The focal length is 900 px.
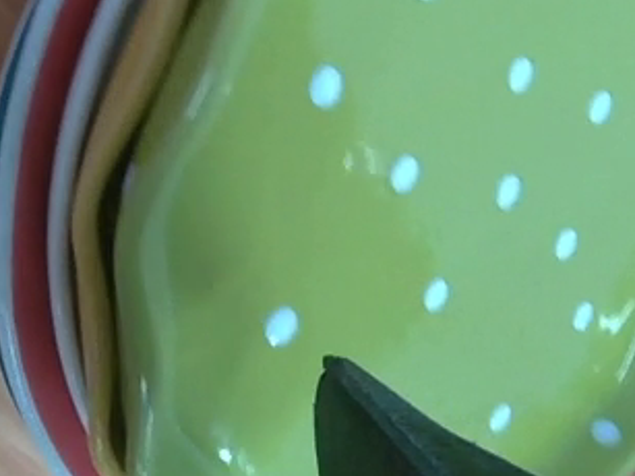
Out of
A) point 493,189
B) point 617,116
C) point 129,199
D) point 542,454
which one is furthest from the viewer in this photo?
point 542,454

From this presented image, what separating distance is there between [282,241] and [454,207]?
0.155ft

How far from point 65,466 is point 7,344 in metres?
0.034

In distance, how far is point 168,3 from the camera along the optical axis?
0.145 meters

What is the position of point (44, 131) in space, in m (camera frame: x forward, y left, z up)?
(0.158, 0.050, 0.020)

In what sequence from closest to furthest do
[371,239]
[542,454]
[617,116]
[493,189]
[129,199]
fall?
[129,199] < [371,239] < [493,189] < [617,116] < [542,454]

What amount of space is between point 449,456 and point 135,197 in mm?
69

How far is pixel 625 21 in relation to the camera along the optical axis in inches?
8.55

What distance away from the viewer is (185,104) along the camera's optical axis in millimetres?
145

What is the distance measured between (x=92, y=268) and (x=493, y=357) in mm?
111

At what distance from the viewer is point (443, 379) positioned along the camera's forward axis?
0.217 meters

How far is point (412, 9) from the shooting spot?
174 mm

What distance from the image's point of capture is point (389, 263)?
0.192 m

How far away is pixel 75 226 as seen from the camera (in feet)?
0.511

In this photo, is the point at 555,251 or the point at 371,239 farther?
the point at 555,251

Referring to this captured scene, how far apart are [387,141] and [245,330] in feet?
0.151

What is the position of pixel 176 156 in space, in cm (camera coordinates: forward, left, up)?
(14.5, 2.3, 1.3)

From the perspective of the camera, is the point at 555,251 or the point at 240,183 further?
the point at 555,251

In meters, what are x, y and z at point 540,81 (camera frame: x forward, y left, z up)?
(0.205, -0.046, 0.033)

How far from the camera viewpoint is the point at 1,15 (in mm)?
185

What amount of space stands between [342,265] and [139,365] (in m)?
0.049

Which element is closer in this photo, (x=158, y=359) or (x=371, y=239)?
(x=158, y=359)

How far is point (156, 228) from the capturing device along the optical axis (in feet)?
0.481
